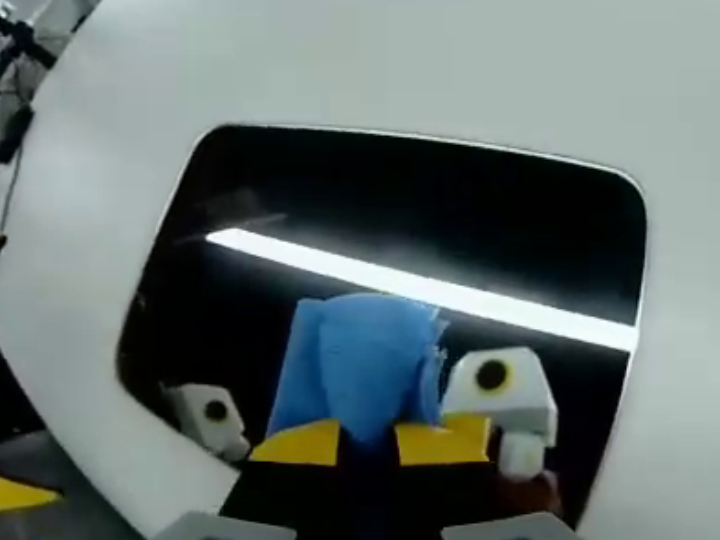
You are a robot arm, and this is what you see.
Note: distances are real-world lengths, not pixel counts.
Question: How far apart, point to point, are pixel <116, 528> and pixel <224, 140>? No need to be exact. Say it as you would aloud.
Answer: Ten inches.

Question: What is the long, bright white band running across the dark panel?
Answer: It is the reflection of a light.

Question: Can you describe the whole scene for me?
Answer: A gripper with yellow-tipped fingers holds a blue cloth over a dark, glossy panel with rounded corners. The panel is set in a pale surface and reflects a bright strip of light. Some dark equipment and cables can be seen at the upper left edge.

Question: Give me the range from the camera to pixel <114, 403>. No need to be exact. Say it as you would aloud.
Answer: Seven inches.

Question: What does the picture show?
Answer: It shows a robotic gripper holding a blue cloth against a shiny black panel surrounded by a pale surface.

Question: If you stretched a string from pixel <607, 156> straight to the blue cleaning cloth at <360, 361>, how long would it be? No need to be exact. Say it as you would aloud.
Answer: Five inches.

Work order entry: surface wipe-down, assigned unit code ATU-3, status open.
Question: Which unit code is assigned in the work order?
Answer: ATU-3

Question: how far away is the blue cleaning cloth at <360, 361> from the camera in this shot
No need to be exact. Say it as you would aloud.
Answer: Four inches.

